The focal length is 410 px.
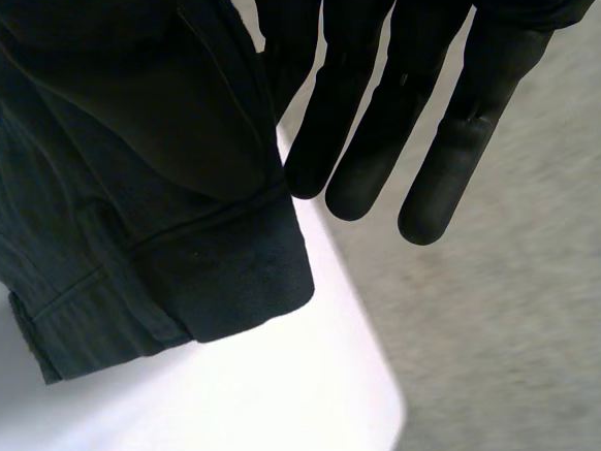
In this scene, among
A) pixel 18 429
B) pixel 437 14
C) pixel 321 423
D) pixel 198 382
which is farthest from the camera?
pixel 321 423

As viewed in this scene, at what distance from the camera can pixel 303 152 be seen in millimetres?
135

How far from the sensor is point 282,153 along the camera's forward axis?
2.549ft

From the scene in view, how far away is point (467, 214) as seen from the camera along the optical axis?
681 millimetres

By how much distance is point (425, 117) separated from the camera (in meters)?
0.688

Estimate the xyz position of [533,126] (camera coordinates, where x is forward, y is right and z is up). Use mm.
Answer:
(620, 355, 151)

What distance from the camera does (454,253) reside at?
0.699 metres

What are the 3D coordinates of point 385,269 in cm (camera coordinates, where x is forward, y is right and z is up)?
(75.9, 15.9, -8.3)

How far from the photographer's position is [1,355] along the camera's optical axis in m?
0.276

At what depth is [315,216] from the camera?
782 millimetres

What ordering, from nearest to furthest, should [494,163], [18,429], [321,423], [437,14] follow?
[437,14] < [18,429] < [321,423] < [494,163]

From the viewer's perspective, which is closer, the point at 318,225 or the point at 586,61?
the point at 586,61

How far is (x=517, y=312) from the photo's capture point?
0.667 metres

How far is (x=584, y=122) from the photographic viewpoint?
1.939 feet

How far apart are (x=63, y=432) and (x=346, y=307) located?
0.515 meters

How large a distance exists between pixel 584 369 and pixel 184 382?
61.7 centimetres

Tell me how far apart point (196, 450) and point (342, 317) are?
0.379 metres

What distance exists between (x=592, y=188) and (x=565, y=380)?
30.8 centimetres

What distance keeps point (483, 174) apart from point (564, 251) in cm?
16.8

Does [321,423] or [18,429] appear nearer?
[18,429]

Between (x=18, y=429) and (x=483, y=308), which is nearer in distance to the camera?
(x=18, y=429)

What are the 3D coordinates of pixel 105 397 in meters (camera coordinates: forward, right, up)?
(0.321, -0.156, -0.139)

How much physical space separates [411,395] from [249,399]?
44.2cm
